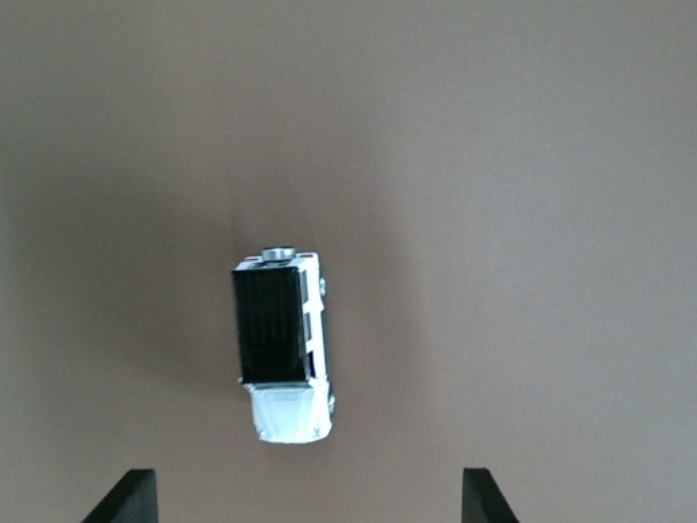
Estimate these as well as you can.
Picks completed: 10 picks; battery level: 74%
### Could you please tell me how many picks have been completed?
10 picks

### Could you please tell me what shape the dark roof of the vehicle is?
The roof is roughly rectangular.

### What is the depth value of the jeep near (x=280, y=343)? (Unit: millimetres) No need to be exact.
310

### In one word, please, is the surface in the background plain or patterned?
Plain

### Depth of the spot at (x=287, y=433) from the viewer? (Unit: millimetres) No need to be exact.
330

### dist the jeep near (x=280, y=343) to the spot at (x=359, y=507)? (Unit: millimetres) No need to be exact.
143

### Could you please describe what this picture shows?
A white toy jeep with a black roof sits on a plain brownish-grey surface, with the tips of two dark gripper fingers visible at the bottom edge.

